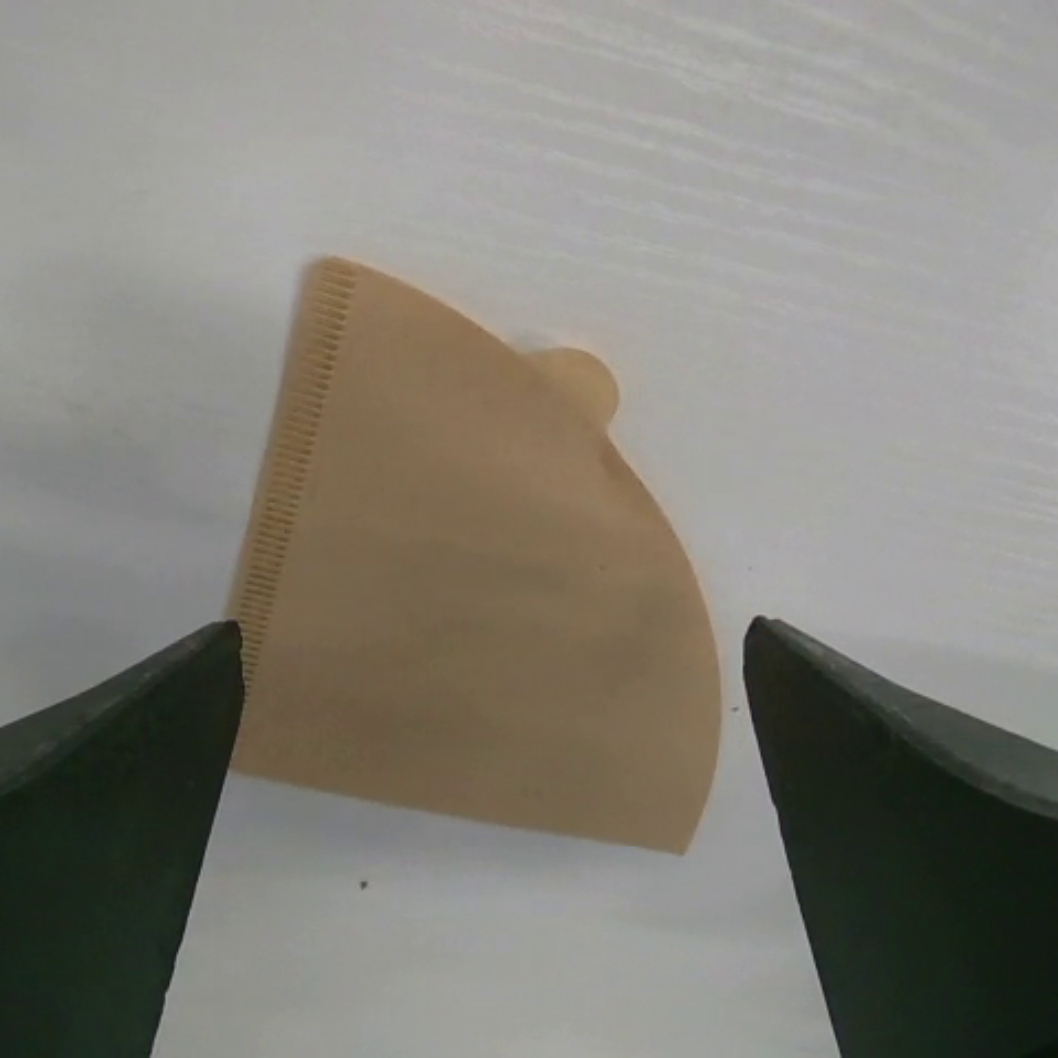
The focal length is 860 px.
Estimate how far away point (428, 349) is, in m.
0.152
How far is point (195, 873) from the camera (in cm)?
12.7
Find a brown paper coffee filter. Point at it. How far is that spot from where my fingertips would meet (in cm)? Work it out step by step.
Where the fingertips would meet: at (492, 637), depth ≈ 14.9 cm
Brown paper coffee filter: at (468, 607), depth ≈ 17.6 cm
Forward = object depth - fingertip depth = 17.6 - 14.9 = 2.7 cm
Right of the fingertips ≈ -0.5 cm
Down from the fingertips ≈ -0.3 cm
Distance = √(forward² + right² + down²) = √(2.7² + (-0.5)² + (-0.3)²) = 2.8 cm
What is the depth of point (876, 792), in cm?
9.9
